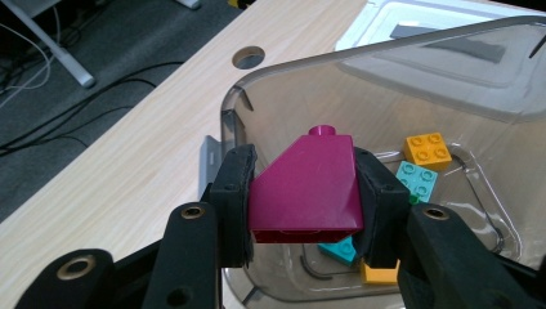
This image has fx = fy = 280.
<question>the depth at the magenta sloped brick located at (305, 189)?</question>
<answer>8.9 centimetres</answer>
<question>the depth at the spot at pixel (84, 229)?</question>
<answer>31.2 centimetres</answer>
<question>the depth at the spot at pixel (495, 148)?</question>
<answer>27.7 centimetres</answer>
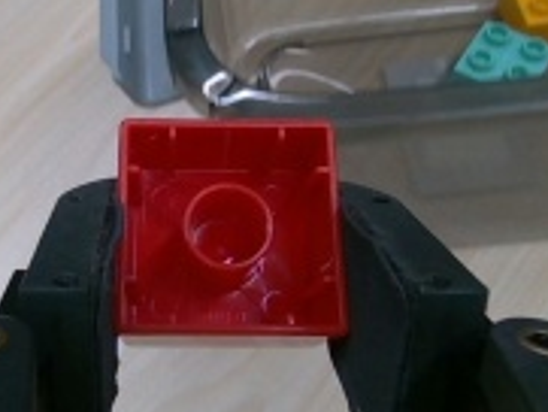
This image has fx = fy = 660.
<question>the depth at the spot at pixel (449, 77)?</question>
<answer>32.3 centimetres</answer>
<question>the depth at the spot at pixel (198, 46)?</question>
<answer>16.9 centimetres</answer>
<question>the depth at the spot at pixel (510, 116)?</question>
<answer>16.3 centimetres</answer>
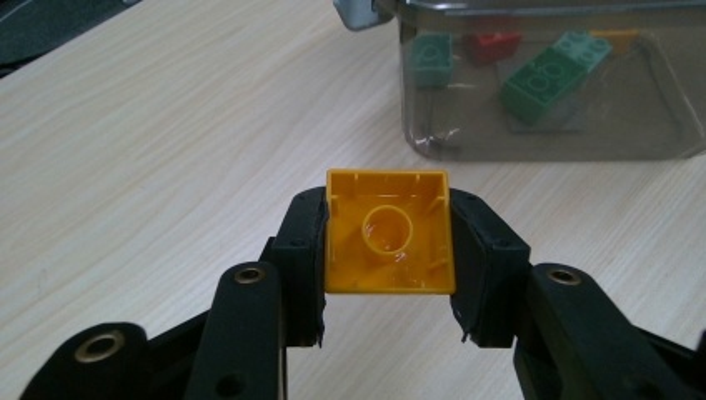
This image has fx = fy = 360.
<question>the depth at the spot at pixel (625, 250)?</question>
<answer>21.2 centimetres</answer>
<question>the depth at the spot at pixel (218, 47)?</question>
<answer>32.1 centimetres</answer>
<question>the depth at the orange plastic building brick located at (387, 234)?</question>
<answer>9.5 centimetres</answer>
